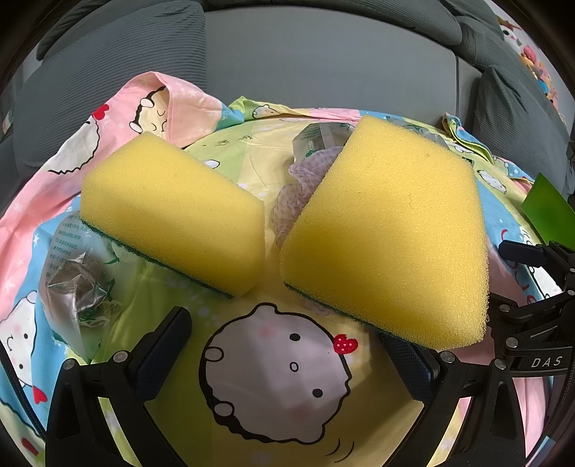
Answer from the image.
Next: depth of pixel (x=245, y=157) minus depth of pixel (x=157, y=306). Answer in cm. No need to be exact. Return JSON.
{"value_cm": 14}
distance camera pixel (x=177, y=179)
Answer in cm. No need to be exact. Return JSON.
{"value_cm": 9}
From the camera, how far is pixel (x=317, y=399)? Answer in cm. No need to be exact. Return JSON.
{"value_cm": 8}
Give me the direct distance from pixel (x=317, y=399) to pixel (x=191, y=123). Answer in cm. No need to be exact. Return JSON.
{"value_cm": 40}
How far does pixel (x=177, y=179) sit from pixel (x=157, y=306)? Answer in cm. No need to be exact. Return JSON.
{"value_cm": 7}
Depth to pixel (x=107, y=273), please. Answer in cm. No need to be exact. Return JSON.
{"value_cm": 9}
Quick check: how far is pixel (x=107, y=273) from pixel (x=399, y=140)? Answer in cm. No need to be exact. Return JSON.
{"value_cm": 15}
